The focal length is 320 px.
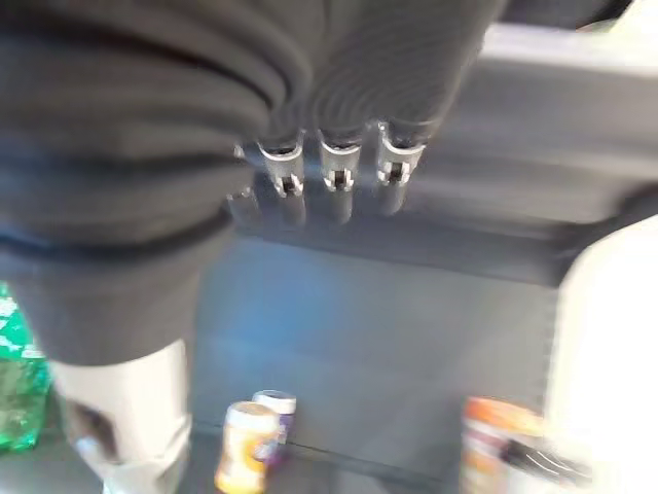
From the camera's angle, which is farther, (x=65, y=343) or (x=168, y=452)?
(x=168, y=452)

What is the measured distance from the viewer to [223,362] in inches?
21.33

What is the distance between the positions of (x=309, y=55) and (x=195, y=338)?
0.55m

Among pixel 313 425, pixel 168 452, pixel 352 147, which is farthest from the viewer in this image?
pixel 313 425

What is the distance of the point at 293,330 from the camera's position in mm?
550

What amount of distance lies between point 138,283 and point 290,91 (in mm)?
52

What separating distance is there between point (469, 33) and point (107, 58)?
0.203 feet

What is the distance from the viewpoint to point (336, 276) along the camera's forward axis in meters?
0.55

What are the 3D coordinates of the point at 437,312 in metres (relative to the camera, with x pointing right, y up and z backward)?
(0.212, -0.082, -0.536)

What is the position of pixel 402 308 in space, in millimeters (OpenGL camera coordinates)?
(155, -76, -541)

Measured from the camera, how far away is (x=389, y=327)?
54.2 cm

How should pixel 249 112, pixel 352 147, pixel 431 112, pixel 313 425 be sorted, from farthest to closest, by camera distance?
1. pixel 313 425
2. pixel 352 147
3. pixel 431 112
4. pixel 249 112

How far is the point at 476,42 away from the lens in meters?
0.06

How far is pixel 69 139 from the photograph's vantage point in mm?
48

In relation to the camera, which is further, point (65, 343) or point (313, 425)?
point (313, 425)

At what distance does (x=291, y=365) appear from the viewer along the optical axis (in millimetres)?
539

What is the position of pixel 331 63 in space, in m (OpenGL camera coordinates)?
(0.004, 0.041, -0.066)

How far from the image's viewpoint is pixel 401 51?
64 millimetres

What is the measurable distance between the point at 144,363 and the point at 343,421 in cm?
50.2

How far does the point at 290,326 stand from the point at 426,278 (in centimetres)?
24.6

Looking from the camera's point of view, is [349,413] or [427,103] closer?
[427,103]

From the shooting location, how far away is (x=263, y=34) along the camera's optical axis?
4.9 cm

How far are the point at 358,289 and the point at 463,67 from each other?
0.49 metres
